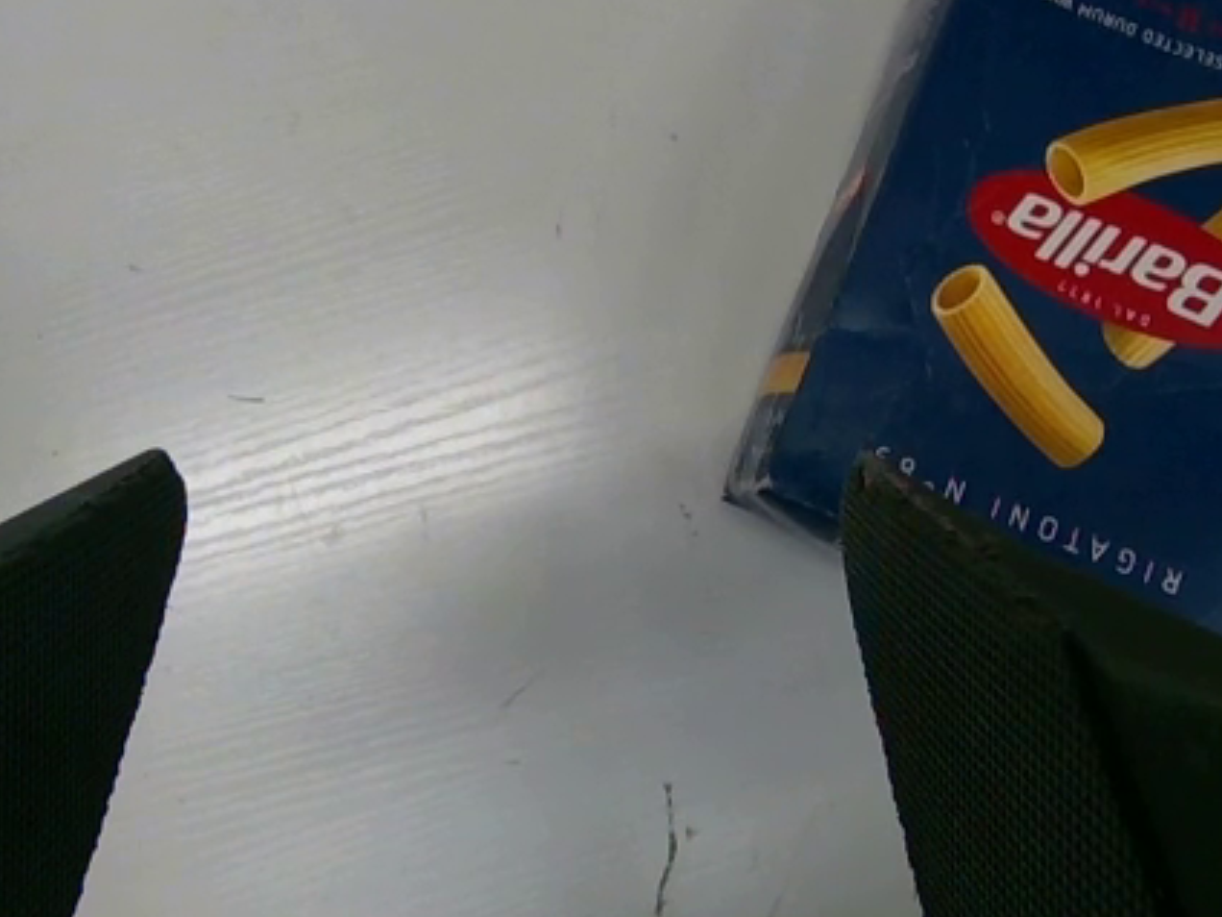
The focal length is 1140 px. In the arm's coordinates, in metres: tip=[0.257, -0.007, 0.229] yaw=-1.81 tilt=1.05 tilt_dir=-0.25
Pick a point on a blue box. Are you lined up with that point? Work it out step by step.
Blue box: at (1085, 304)
Going straight down, the gripper lands at: (517, 505)
Error right in the image ≈ 0.155 m
Error up in the image ≈ 0.054 m
Image right, in the arm's axes = (cos(yaw), sin(yaw)) = (cos(-1.81), sin(-1.81)) = (-0.237, -0.972)
Image up, in the arm's axes = (-sin(yaw), cos(yaw)) = (0.972, -0.237)
Move = error right × image right + error up × image up = 0.155 × (-0.237, -0.972) + 0.054 × (0.972, -0.237) = (0.016, -0.163) m
New position = tip + move = (0.257, -0.007) + (0.016, -0.163) = (0.273, -0.170) m
Length of the move = √(0.016² + (-0.163)²) = 0.164 m
Lined up (within 0.02 m)? 0.164 ≥ 0.02, so no
